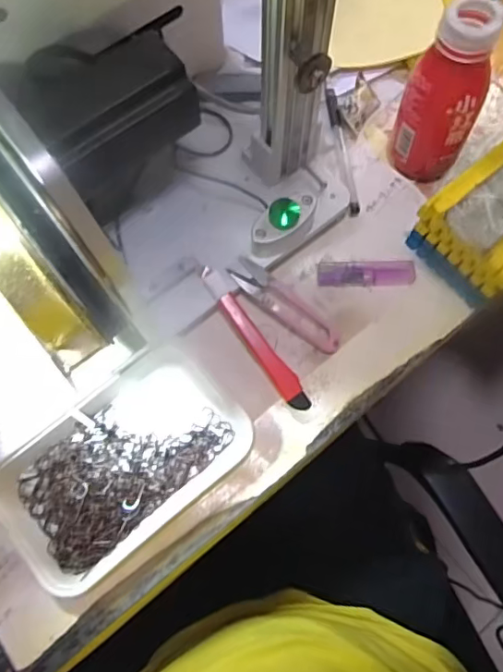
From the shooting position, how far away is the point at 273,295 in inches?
16.98

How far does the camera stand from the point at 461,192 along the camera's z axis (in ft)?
1.284

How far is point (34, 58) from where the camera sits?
35.3cm

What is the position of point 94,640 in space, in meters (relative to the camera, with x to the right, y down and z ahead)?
(-0.108, 0.209, 0.365)

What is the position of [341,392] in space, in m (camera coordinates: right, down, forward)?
(0.069, 0.043, 0.411)

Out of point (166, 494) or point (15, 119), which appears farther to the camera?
point (166, 494)

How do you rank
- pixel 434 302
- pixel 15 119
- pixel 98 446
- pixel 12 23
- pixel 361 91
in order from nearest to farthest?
pixel 15 119 → pixel 12 23 → pixel 98 446 → pixel 434 302 → pixel 361 91

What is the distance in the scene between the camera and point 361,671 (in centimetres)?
38.3

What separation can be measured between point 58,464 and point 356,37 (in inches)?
17.81

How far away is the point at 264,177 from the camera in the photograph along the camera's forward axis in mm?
448

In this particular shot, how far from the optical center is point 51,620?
14.35 inches

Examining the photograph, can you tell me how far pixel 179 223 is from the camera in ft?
1.442

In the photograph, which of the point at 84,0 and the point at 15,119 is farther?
the point at 84,0

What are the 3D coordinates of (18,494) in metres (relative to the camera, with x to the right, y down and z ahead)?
(-0.168, 0.114, 0.384)

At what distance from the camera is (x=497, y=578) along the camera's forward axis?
48.6cm

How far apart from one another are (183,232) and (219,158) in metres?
0.074

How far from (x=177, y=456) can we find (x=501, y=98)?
43.4cm

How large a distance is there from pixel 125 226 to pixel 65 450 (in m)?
0.182

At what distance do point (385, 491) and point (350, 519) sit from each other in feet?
0.159

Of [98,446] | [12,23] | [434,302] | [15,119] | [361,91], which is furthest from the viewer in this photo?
[361,91]

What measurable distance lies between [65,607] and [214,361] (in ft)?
0.657

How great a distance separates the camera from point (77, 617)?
367 millimetres
